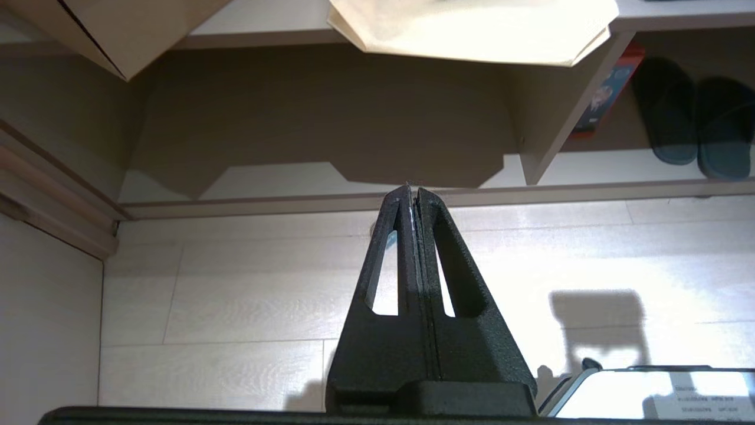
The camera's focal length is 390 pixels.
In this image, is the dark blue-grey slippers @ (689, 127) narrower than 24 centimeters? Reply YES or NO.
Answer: YES
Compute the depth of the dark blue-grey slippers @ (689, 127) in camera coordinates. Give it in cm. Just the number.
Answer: 75.9
